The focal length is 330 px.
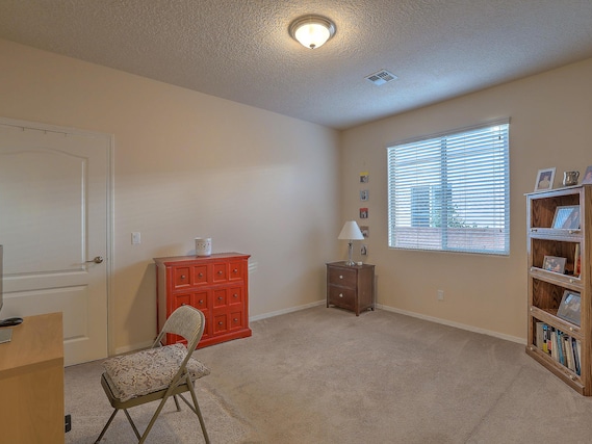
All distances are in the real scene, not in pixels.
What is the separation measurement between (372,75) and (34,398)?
11.3 ft

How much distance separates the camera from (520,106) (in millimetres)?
3344

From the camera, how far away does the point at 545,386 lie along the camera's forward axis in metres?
2.48

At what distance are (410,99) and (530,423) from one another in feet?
11.0

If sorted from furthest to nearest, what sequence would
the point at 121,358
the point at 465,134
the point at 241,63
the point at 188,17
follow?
the point at 465,134
the point at 241,63
the point at 188,17
the point at 121,358

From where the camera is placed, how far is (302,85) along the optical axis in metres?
3.57

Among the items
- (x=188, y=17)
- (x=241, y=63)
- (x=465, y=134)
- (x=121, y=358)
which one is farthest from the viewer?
(x=465, y=134)

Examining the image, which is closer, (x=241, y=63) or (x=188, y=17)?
(x=188, y=17)

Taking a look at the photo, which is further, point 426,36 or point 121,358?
point 426,36

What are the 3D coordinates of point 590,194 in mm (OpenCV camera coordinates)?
(2209, -203, 2383)

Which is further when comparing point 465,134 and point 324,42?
point 465,134

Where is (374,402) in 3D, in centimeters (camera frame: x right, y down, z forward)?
(56, 129, 231)

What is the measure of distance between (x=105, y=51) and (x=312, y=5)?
1.89 m

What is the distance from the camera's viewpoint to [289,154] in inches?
184

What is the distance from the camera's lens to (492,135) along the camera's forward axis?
3.59 metres

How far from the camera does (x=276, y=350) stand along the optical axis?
3279 millimetres

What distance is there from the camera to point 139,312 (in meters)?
3.40

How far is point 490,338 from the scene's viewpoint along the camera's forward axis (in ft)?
11.5

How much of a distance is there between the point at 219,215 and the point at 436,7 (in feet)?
9.65

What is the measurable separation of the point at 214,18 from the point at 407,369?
3206 millimetres

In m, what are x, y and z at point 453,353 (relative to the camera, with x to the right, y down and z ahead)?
(1.53, 1.28, 3.13)

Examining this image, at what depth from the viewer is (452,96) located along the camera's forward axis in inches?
150

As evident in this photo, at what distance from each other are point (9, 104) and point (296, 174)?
3.09 m
